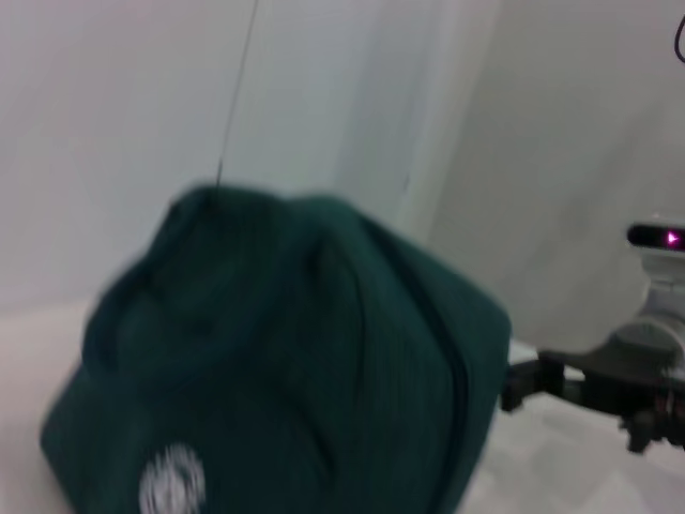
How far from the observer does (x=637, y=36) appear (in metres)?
1.508

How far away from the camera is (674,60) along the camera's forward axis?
1.505 meters

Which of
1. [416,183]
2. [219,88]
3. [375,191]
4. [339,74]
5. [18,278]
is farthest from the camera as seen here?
[416,183]

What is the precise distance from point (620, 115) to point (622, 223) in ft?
0.848

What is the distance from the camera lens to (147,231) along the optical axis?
2.260ft

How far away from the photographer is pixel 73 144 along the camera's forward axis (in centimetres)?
55.7

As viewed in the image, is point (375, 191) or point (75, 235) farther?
point (375, 191)

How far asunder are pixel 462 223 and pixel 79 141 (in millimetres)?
1230

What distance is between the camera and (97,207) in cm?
61.1

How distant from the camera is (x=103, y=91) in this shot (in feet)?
1.853

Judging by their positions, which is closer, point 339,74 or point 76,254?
point 76,254

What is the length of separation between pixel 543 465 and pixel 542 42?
4.136 ft

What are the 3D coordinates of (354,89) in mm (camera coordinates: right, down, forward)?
(29, -263, 1004)

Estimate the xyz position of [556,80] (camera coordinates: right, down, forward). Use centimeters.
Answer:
(52.2, -42.7, 156.4)

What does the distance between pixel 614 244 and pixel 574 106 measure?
35.1 centimetres

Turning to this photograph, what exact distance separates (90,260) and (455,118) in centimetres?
109.9

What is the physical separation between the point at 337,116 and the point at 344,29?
0.130m

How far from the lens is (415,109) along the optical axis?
4.190ft

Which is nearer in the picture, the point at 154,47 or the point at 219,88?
the point at 154,47

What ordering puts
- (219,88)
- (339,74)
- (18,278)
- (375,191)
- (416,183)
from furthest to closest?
1. (416,183)
2. (375,191)
3. (339,74)
4. (219,88)
5. (18,278)

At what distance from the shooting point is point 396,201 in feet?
4.496

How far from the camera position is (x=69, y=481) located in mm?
349

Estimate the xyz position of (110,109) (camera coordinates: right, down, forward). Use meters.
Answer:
(-0.199, -0.133, 0.580)
